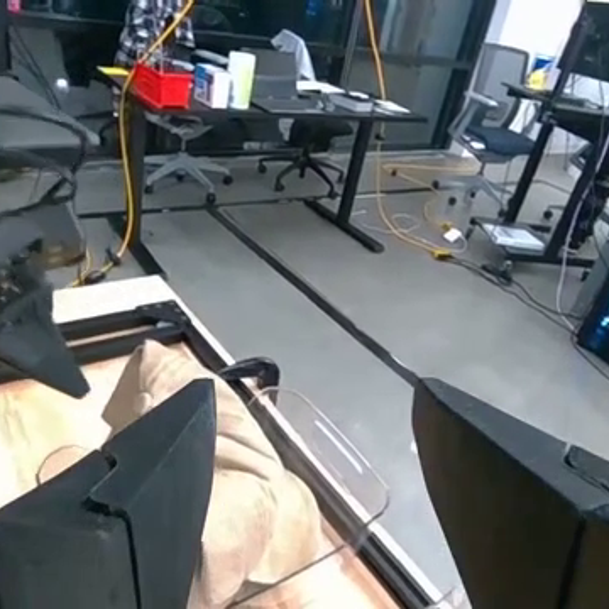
- What's the distance to the tan cloth at (264, 518) from the camera position?
1: 74.9 in
2: 16.3 in
3: 35.0 in
- 2
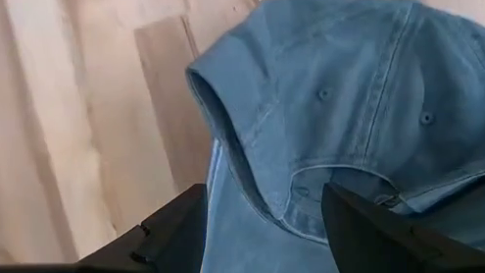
- What's the distance to the hat at (363, 92) from the camera position?
1: 7.5 in
2: 3.7 in
3: 15.2 in
- 1
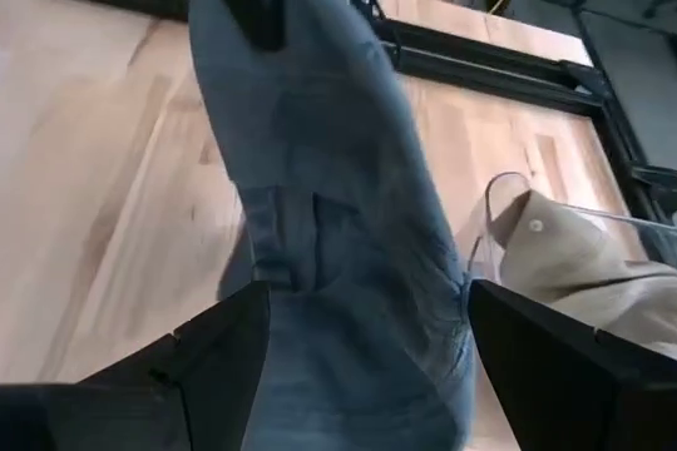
- What's the distance to the tan cloth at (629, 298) from the camera position?
1: 10.2 in
2: 7.1 in
- 1
